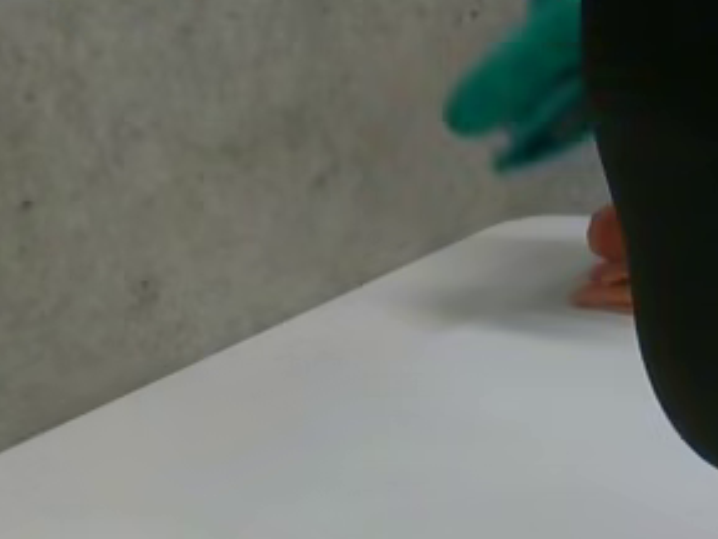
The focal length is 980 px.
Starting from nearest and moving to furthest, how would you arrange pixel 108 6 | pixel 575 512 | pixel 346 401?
pixel 575 512, pixel 346 401, pixel 108 6

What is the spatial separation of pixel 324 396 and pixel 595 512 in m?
0.245

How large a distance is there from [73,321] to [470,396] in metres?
0.311

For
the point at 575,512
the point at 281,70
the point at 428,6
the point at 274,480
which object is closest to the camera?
the point at 575,512

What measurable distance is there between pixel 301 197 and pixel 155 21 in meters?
0.203

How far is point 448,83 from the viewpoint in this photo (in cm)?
98.6

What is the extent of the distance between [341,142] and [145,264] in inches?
9.04

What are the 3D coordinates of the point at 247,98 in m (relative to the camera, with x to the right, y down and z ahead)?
(-0.095, -0.144, 0.827)

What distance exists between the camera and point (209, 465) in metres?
0.590

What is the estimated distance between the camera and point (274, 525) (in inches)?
19.69

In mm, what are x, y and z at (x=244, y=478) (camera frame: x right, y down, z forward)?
(-67, 122, 564)

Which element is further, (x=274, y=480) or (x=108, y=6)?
(x=108, y=6)

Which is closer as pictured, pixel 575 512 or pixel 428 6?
pixel 575 512

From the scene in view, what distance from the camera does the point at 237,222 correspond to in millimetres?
827

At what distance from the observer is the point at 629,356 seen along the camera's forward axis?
62.4 cm

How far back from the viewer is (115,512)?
0.548 m

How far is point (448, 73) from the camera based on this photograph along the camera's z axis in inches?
38.76

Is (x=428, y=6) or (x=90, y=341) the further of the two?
(x=428, y=6)

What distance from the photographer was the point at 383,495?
0.509 meters

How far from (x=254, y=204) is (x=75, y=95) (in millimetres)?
186

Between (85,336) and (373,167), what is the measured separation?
328 mm

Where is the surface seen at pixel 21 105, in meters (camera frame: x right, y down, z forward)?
(-0.246, -0.121, 0.692)

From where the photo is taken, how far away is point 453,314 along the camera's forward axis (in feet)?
2.562
